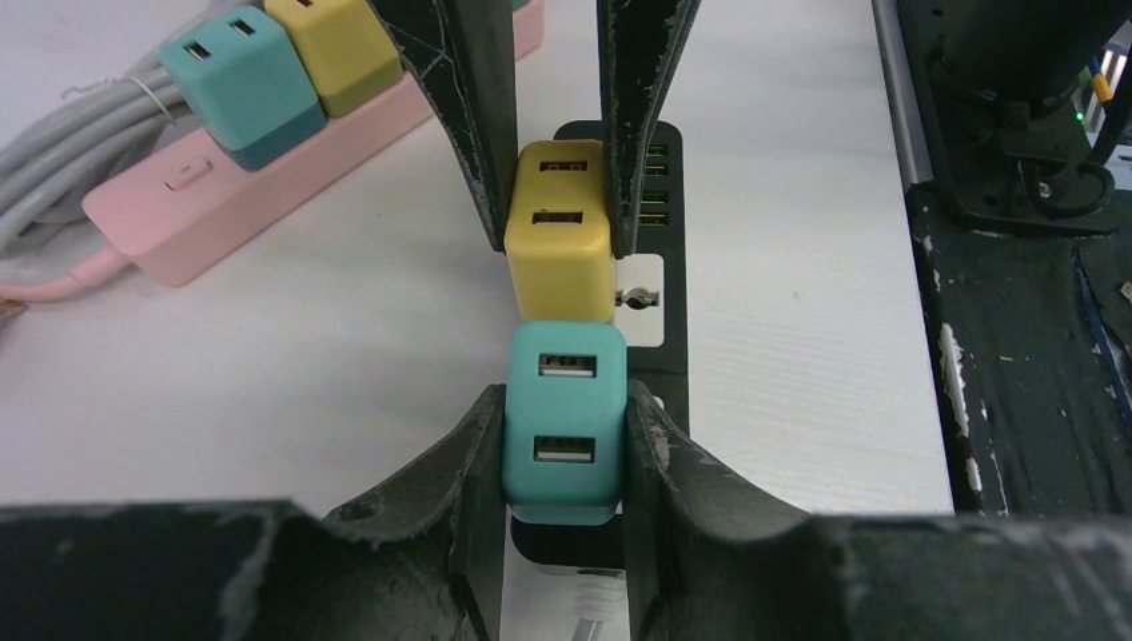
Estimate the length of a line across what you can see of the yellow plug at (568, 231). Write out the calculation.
Actual size ≈ 2.5 cm
Edges: (505, 238), (609, 228)
Apparent size = √((609 − 505)² + (238 − 228)²) = 104 px
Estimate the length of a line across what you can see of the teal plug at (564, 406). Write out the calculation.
Actual size ≈ 4.2 cm
Edges: (559, 523), (569, 322)
Apparent size = √((569 − 559)² + (523 − 322)²) = 201 px
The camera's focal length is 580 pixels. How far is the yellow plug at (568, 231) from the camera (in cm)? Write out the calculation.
Distance from the camera = focal length × actual size / apparent size = 580 × 2.5 / 104 = 13.9 cm
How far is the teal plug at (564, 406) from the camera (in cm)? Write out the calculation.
Distance from the camera = focal length × actual size / apparent size = 580 × 4.2 / 201 = 12.1 cm
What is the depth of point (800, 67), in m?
0.31
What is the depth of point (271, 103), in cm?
22.0
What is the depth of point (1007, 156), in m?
0.26
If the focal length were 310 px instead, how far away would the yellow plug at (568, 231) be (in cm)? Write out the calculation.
Distance from the camera = focal length × actual size / apparent size = 310 × 2.5 / 104 = 7.5 cm
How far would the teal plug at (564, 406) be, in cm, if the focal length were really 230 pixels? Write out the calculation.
Distance from the camera = focal length × actual size / apparent size = 230 × 4.2 / 201 = 4.8 cm
